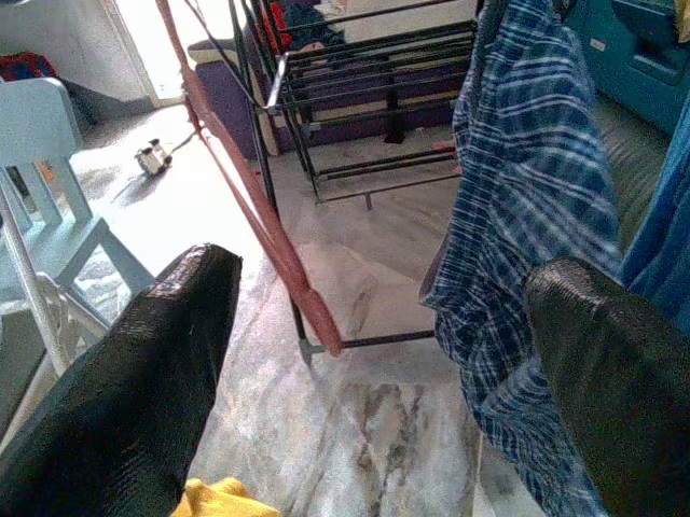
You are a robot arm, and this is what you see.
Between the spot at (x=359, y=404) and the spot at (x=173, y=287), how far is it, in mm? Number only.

913

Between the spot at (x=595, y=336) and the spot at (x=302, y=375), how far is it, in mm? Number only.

979

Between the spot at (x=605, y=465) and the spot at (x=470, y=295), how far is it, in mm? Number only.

296

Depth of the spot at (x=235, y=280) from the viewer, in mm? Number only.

98

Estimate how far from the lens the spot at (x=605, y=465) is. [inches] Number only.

3.0

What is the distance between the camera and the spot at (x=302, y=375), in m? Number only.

1.008

